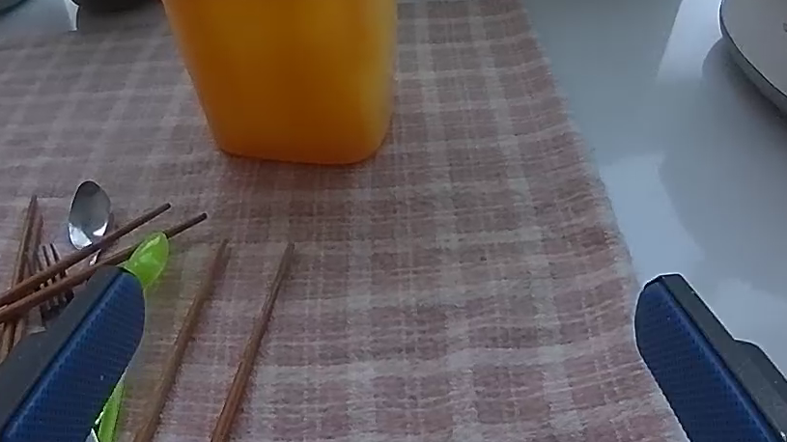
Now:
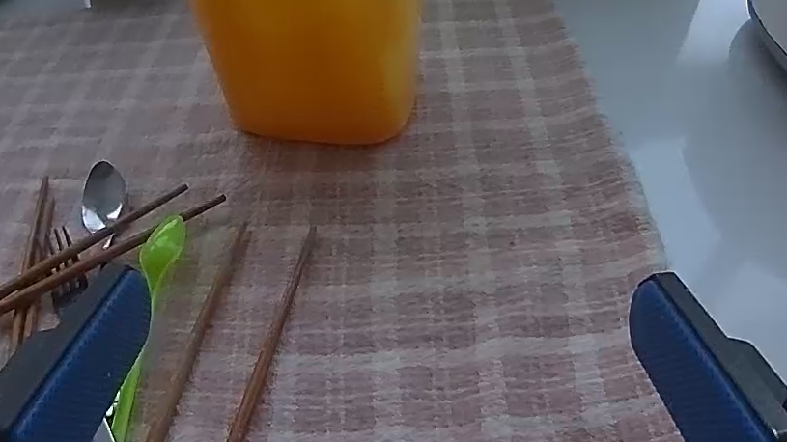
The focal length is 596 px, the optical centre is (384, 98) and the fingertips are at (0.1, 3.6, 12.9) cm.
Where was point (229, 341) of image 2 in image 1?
[210, 353]
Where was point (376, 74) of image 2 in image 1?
[351, 97]
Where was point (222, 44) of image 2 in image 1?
[203, 68]
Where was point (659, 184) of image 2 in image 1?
[627, 200]
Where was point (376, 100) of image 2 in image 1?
[351, 122]
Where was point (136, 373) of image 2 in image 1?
[122, 383]
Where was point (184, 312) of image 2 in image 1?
[167, 325]
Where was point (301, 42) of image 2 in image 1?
[279, 66]
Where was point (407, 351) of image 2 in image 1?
[380, 362]
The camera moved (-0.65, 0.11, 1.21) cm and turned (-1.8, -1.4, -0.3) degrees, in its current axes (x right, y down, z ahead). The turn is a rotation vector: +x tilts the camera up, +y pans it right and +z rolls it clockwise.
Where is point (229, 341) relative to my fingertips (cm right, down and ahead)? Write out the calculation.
In image 1: (210, 353)
Lens distortion: too large to triangulate
Depth ≈ 26.8 cm
Right of the camera ≈ -7.6 cm
Down from the camera ≈ 12.0 cm
Offset = (right, down, depth) − fingertips = (-7.6, 12.0, 26.8) − (0.1, 3.6, 12.9) = (-7.7, 8.4, 13.9) cm
Between the fingers? no
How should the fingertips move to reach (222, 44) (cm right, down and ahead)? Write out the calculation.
In image 1: (203, 68)
Lens distortion: small
With the camera's turn undone = (203, 68) rotated by (1.8, 1.4, 0.3) degrees = (219, 49)
Parallax in y = 49 − 44 = 5 px, too small to triangulate
Depth ≈ 32.5 cm
Right of the camera ≈ -9.1 cm
Down from the camera ≈ -3.0 cm
Offset = (right, down, depth) − fingertips = (-9.1, -3.0, 32.5) − (0.1, 3.6, 12.9) = (-9.2, -6.6, 19.6) cm
Between the fingers? no
